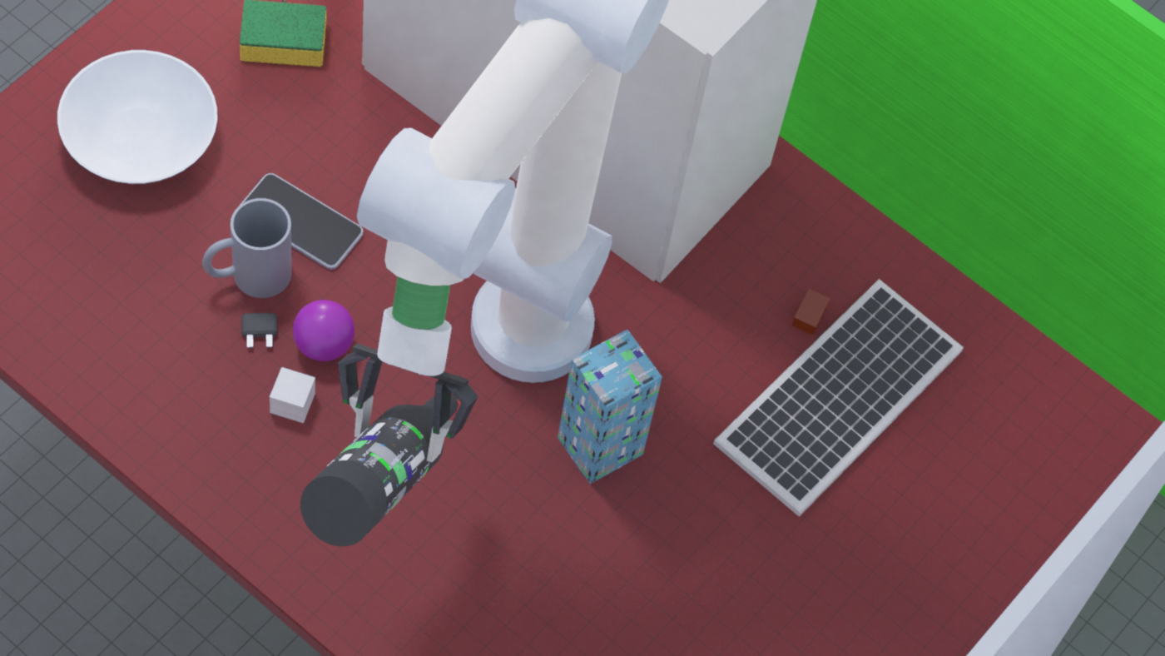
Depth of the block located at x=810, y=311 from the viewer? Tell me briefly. Roughly 3.11 metres from the viewpoint.
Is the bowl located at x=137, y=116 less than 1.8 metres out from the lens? No
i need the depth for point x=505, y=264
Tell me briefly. Depth: 2.90 metres.
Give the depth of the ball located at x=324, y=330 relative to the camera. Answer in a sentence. I'd estimate 2.99 metres.
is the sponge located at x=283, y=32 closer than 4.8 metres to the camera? Yes
